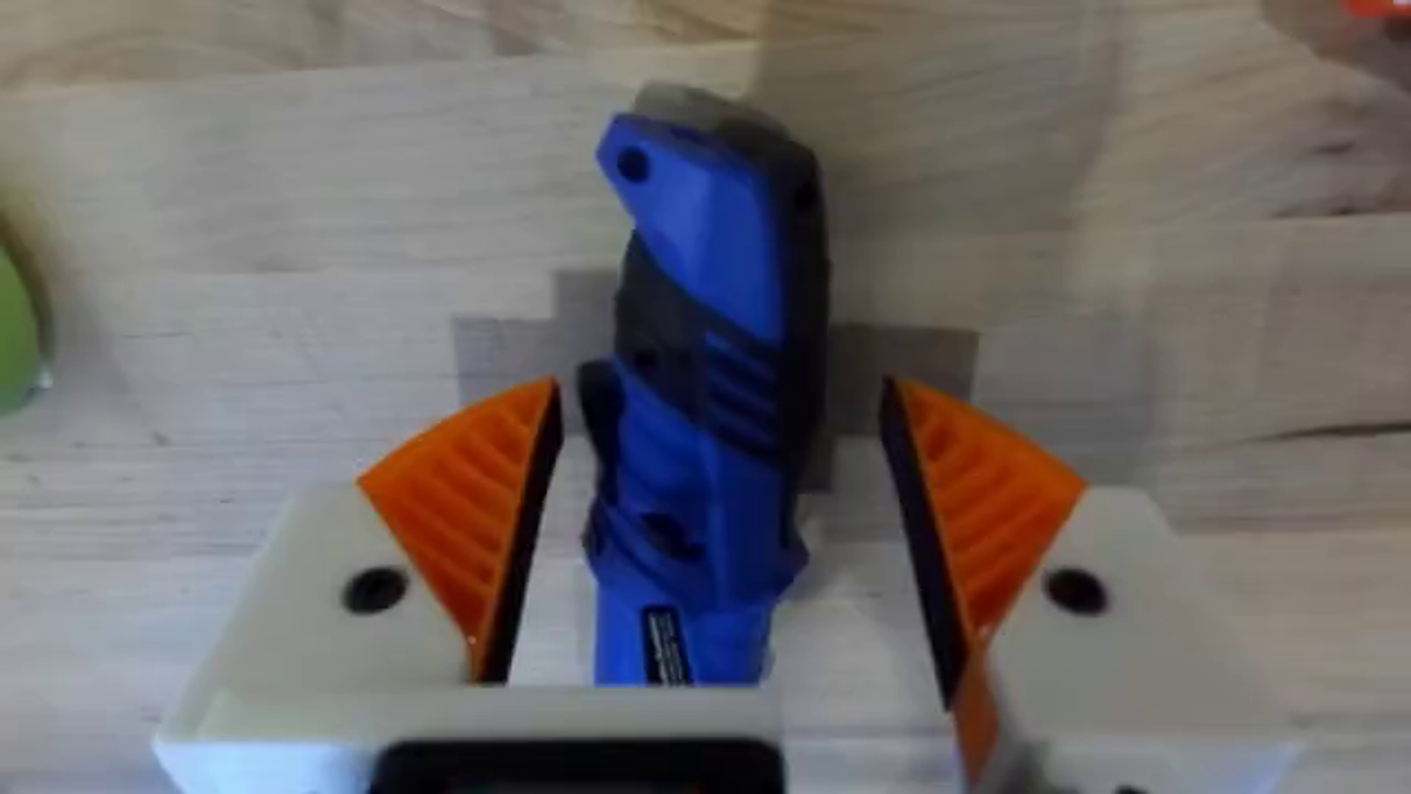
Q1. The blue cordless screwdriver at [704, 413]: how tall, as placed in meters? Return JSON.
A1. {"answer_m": 0.043}

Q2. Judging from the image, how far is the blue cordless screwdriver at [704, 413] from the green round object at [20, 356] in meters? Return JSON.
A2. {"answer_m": 0.174}

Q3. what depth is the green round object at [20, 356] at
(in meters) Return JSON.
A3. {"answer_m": 0.201}

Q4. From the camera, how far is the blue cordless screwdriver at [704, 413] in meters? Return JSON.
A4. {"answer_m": 0.171}

